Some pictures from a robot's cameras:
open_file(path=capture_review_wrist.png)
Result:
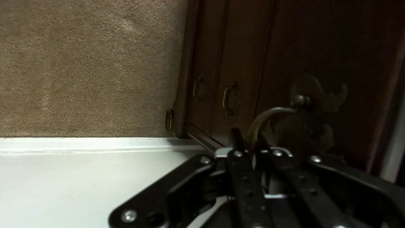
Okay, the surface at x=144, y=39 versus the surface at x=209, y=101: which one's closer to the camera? surface at x=209, y=101
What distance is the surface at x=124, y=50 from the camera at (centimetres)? 72.6
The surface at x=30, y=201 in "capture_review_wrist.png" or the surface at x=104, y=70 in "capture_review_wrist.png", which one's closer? surface at x=30, y=201 in "capture_review_wrist.png"
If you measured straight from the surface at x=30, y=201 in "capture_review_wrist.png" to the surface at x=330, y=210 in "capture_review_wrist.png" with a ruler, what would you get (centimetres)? 52.3
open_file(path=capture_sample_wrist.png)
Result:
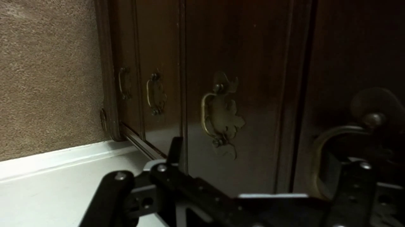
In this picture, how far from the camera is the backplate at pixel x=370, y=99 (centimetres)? 13.3
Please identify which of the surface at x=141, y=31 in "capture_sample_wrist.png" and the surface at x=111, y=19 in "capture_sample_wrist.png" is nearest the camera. surface at x=141, y=31 in "capture_sample_wrist.png"
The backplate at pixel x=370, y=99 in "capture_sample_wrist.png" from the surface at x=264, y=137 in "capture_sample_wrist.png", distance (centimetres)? 9.0
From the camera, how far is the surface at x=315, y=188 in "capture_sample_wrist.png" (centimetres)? 17.1
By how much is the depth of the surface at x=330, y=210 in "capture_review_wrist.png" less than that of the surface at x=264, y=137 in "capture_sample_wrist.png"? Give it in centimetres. 13.3
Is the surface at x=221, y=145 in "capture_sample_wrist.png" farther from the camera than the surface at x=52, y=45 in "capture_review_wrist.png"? Nope.
